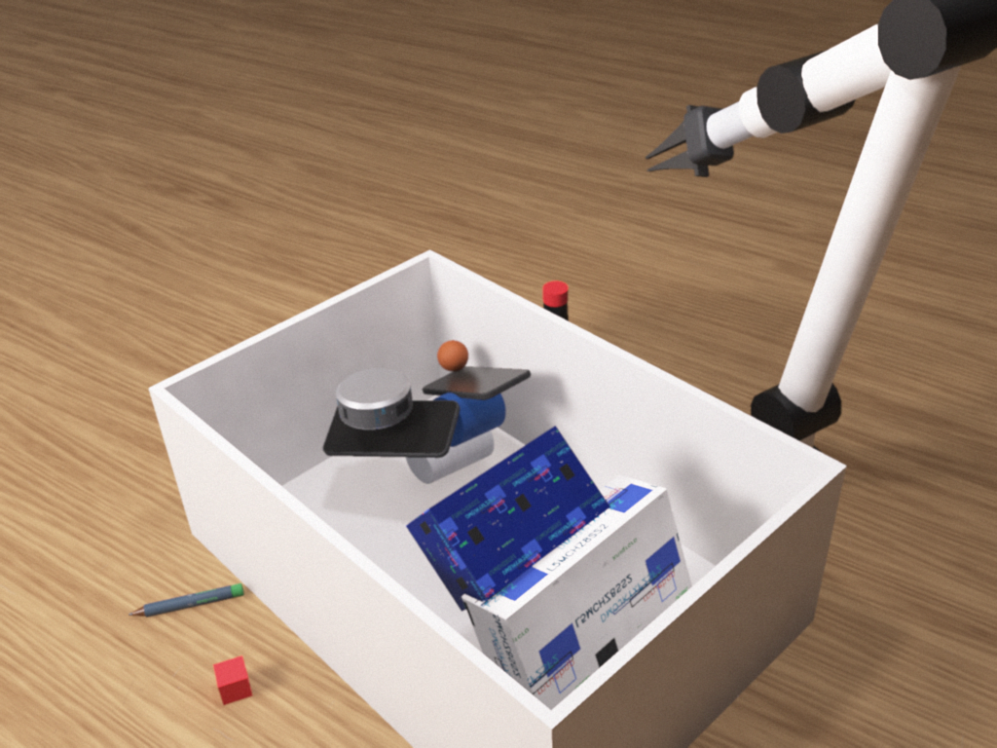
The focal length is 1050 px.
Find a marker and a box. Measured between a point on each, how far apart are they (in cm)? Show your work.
Marker: at (190, 601), depth ≈ 115.5 cm
Box: at (508, 518), depth ≈ 96.3 cm
Gap in the image plane ≈ 36.9 cm
Depth gap = 115.5 − 96.3 = 19.2 cm
Straight-line distance = √(gap in the image plane² + depth gap²) = √(36.9² + 19.2²) = 41.6 cm
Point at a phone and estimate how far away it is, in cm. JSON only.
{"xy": [477, 382], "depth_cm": 123.1}
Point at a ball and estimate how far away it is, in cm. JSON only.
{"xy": [453, 355], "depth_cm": 129.1}
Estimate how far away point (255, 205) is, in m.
1.94
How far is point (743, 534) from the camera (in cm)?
112.0
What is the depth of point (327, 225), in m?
1.87
